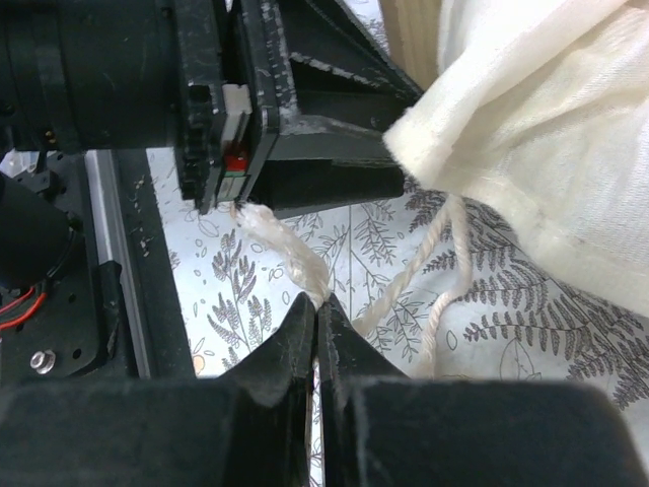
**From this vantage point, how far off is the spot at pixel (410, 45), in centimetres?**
About 17.7 centimetres.

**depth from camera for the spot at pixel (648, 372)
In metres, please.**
About 0.178 metres.

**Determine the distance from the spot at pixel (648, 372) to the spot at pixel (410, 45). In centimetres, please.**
About 16.4 centimetres.

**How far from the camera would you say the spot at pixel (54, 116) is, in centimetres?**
About 13.2 centimetres.

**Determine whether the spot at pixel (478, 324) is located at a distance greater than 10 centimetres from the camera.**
Yes.

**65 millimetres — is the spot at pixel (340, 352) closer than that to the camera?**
No.

